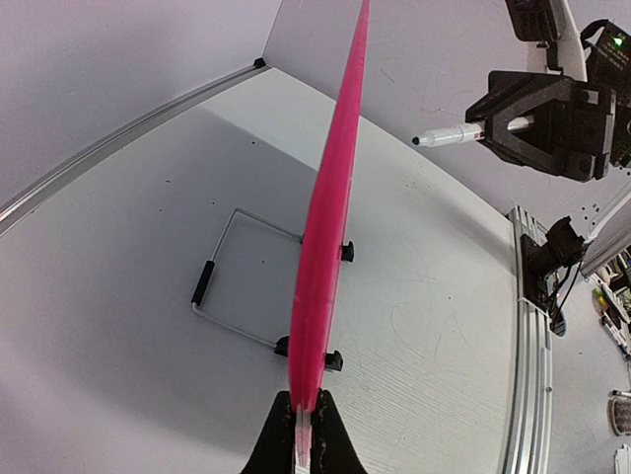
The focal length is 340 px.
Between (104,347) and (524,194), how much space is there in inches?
35.14

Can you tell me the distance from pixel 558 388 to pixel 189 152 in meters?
0.751

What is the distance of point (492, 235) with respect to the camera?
0.653 metres

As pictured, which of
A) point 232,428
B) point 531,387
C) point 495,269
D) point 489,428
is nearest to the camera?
point 232,428

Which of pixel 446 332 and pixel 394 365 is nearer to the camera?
pixel 394 365

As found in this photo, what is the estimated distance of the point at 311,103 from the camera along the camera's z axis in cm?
70.5

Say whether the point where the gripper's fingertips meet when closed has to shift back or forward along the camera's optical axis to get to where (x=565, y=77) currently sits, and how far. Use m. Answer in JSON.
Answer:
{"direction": "forward", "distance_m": 0.061}

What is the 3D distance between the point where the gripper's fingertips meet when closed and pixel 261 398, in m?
0.247

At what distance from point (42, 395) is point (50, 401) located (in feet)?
0.034

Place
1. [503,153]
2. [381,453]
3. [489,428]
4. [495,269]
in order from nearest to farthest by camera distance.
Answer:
1. [503,153]
2. [381,453]
3. [489,428]
4. [495,269]

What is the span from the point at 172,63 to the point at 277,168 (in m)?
0.270

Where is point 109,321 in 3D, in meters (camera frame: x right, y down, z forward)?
(-0.202, 0.092, 0.295)

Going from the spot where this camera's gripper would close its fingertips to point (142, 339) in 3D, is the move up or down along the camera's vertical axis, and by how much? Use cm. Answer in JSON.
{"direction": "down", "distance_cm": 5.7}

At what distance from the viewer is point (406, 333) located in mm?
419

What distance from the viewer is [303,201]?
1.648 feet

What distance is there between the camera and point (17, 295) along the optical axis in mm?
262

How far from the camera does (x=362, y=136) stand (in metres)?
0.692

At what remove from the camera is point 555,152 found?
174 mm

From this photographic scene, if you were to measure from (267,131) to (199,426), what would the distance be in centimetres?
47.9

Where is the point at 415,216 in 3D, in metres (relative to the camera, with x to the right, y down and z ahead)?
(0.195, -0.026, 0.583)

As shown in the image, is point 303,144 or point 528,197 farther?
point 528,197

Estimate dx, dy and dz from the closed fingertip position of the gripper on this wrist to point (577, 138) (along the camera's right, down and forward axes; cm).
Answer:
(17.7, -11.2, 7.1)

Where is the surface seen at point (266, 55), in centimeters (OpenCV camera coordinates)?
(-10.6, -45.9, 79.5)

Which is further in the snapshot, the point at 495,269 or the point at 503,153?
the point at 495,269

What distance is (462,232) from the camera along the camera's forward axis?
2.007 feet

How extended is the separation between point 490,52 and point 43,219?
83.2 centimetres

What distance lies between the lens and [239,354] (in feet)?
1.076
